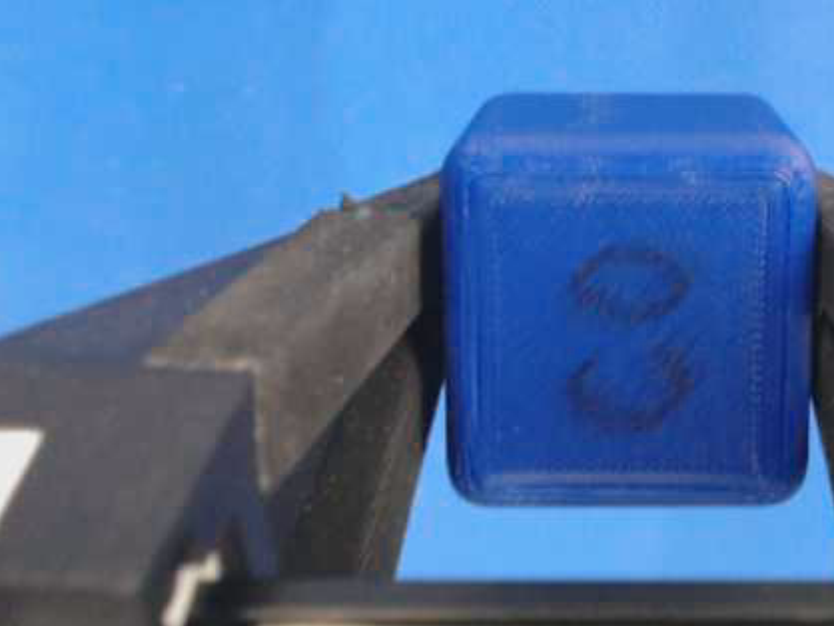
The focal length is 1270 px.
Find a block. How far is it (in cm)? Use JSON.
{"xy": [627, 302], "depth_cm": 12.6}
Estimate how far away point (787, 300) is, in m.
0.13
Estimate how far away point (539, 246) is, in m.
0.13
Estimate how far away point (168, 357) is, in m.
0.10
